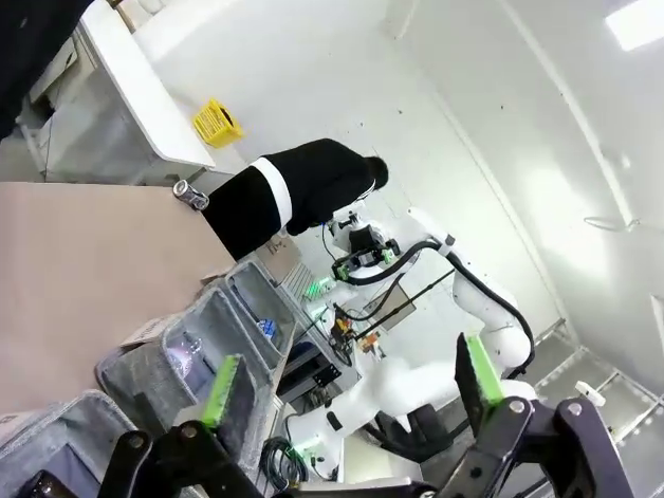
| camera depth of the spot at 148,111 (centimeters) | 122.4 |
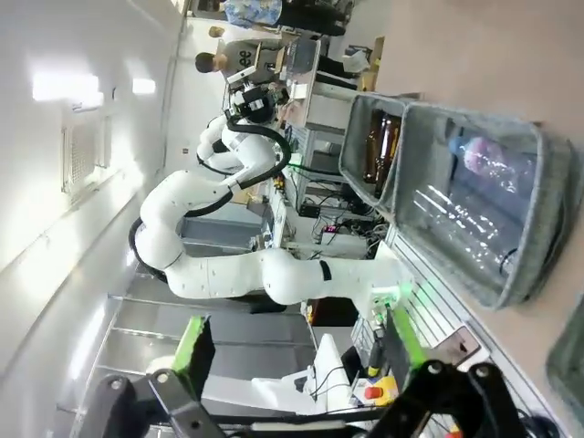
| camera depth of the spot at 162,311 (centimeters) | 379.2 |
